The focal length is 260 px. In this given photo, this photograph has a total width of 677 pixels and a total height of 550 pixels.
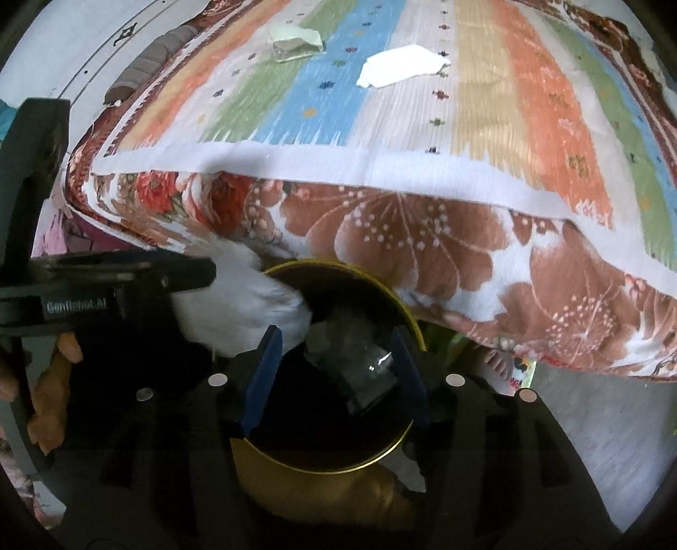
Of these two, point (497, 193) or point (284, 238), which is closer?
point (497, 193)

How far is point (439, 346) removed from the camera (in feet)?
1.575

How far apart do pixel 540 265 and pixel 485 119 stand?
16.3 cm

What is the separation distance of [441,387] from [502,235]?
166mm

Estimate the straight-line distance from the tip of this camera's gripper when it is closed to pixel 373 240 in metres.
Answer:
0.117

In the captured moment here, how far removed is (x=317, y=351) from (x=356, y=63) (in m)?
0.497

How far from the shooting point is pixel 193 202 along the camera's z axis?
293 millimetres

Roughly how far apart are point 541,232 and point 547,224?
0.011 m

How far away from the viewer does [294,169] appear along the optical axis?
24.7cm

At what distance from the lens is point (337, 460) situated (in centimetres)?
23.2

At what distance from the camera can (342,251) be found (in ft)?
0.810

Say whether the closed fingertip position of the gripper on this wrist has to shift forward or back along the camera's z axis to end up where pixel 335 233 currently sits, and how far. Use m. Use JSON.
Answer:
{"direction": "forward", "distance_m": 0.108}

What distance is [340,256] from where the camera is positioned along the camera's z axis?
9.99 inches

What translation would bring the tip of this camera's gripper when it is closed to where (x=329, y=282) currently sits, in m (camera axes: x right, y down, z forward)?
(-0.009, -0.018, 0.180)

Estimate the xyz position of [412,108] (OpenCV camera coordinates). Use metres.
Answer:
(0.084, -0.175, 0.238)

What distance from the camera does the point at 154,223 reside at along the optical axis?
405mm

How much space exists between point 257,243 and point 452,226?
206 mm

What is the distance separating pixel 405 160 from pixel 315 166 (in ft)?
0.287

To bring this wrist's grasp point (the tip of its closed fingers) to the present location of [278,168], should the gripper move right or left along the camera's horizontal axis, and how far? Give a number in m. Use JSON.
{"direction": "left", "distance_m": 0.061}

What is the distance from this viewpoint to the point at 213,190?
0.272 metres

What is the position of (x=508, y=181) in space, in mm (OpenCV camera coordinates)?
(153, -76, 184)

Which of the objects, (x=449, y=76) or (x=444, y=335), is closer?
(x=449, y=76)

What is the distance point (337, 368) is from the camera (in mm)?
463

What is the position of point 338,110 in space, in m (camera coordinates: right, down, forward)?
(0.003, -0.179, 0.258)

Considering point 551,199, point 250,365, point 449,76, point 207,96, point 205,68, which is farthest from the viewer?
point 205,68

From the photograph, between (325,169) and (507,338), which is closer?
(325,169)

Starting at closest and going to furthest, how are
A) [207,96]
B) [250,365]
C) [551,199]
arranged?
[250,365] → [551,199] → [207,96]
